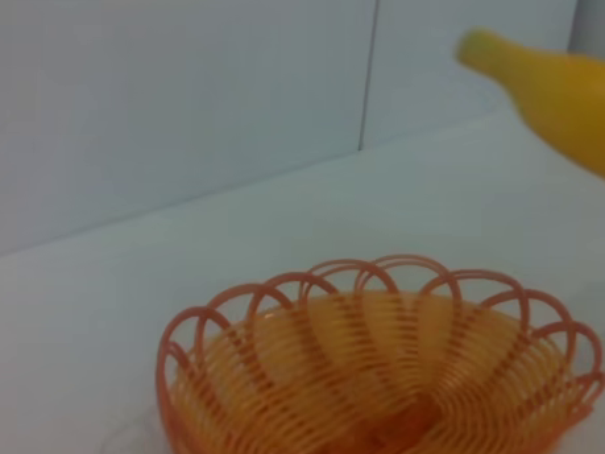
Q1. Does the surface at (403, 397) or the surface at (1, 238) sit farther from the camera?
A1. The surface at (1, 238).

Q2. Is the separation between the surface at (233, 244) and the camera under 90 centimetres?
A2. Yes.

Q3. Need depth of the surface at (25, 345) from the camera. Measure in centimetres. No need to be exact. Spell it out.
A3. Thirty-six centimetres.

Q4. Does the surface at (581, 264) appear deeper in the image than the surface at (59, 354)?
A4. Yes.

Q5. What's the camera's distance to the surface at (7, 333), in centimetres? No need to be exact. Spell it out.
A5. Thirty-seven centimetres.

Q6. What is the true 3D distance from the surface at (59, 354) to the surface at (233, 244), in centimetres? No need to be exact. Spell it out.
A6. Fifteen centimetres.

